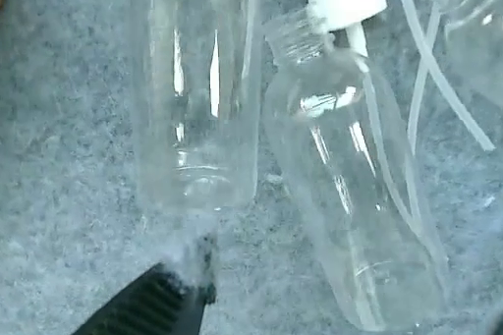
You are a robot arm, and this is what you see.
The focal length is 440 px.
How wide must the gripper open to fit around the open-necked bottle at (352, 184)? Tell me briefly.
Roughly 4.9 cm.

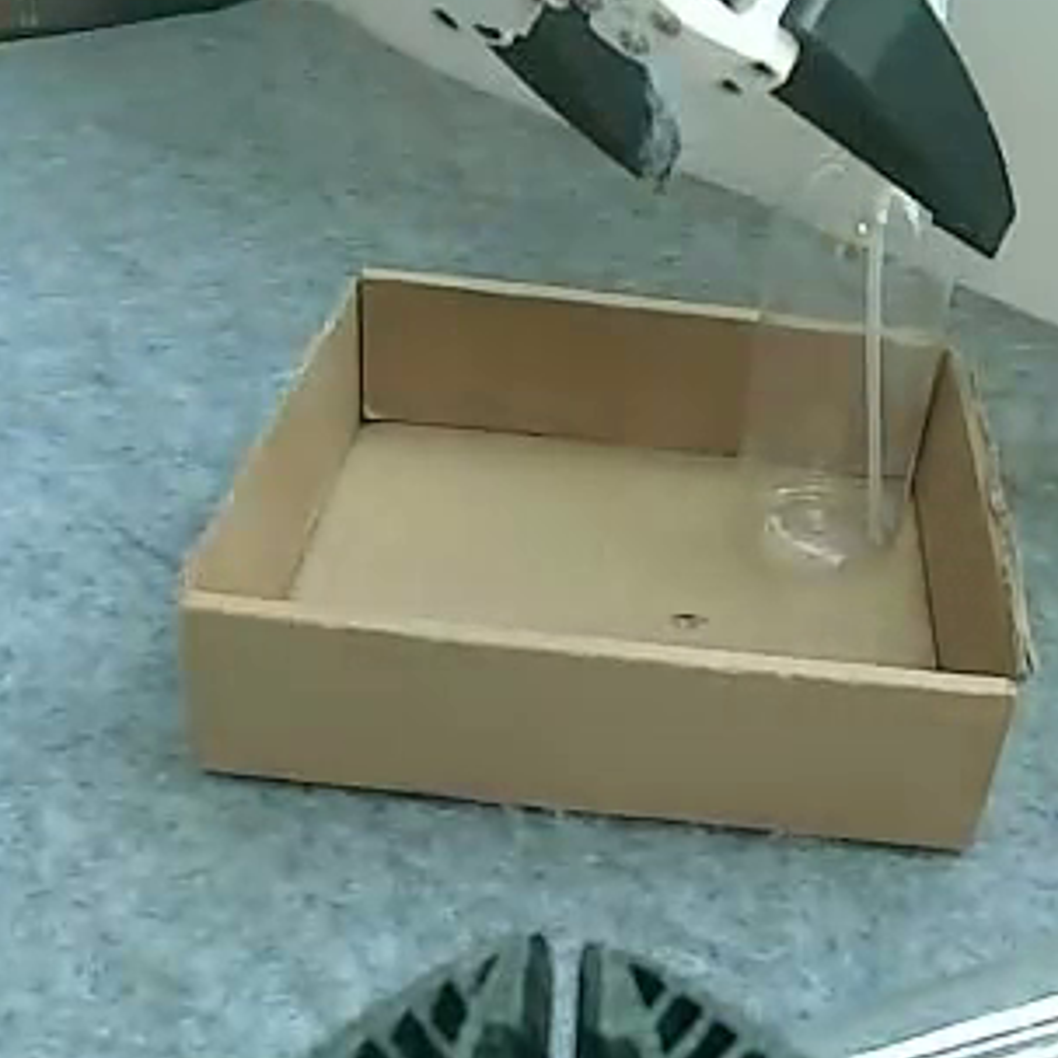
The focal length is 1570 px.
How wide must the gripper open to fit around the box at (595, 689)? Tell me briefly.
Roughly 15.7 cm.

